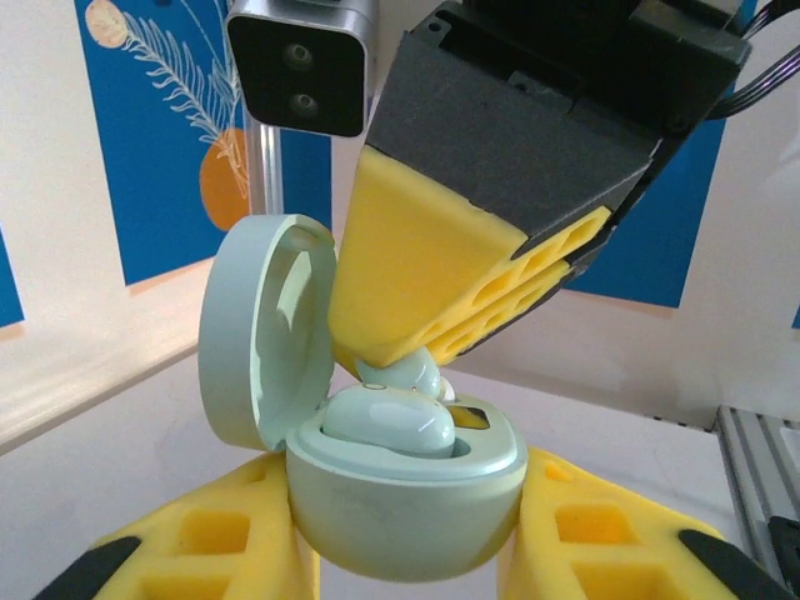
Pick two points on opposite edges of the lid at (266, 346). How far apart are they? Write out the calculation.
Actual size ≈ 4.4 cm
Edge pixels: (265, 449), (268, 215)
Size in pixels = √((268 − 265)² + (449 − 215)²) = 234 px
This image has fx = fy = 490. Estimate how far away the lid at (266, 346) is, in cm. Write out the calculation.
Depth = focal length × actual size / size in pixels = 490 × 4.4 / 234 = 9.2 cm
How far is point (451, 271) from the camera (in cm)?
8.5
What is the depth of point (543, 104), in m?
0.096
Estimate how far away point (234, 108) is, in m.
0.762
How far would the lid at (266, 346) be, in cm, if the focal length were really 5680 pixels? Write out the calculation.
Depth = focal length × actual size / size in pixels = 5680 × 4.4 / 234 = 106.8 cm
